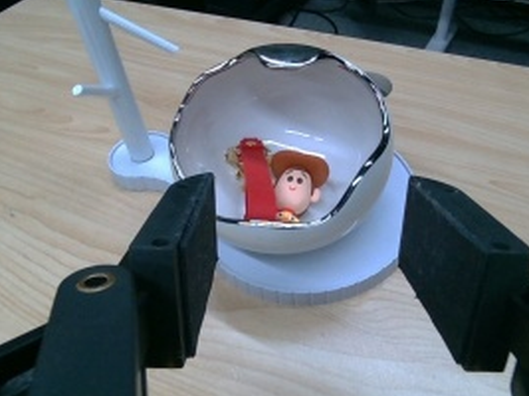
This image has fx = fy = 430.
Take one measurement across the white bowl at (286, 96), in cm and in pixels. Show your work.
Real size ≈ 13.2 cm
Edges: (225, 62), (348, 230)
Size in pixels = √((348 − 225)² + (230 − 62)²) = 208 px
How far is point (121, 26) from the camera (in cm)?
28.0
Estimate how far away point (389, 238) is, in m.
0.289
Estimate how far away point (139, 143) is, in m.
0.348
